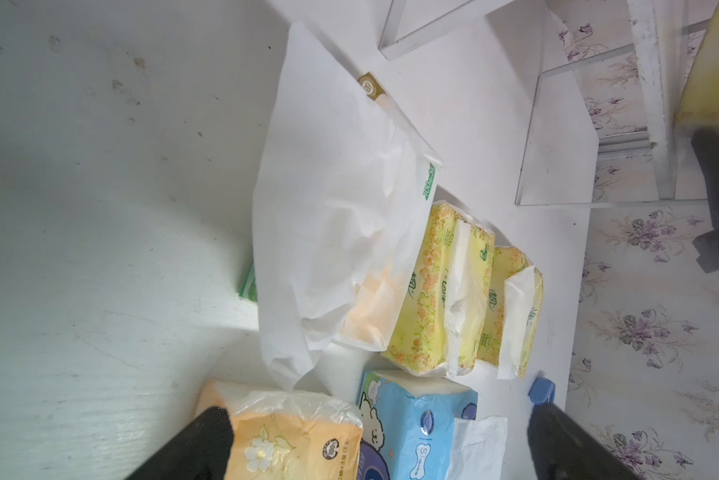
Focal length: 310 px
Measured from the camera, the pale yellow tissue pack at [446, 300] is 247 mm away.
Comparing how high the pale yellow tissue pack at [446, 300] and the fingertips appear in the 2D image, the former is higher.
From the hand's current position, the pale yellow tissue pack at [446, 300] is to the right.
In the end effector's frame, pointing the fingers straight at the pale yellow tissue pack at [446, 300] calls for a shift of 50 mm to the right and 63 mm down.
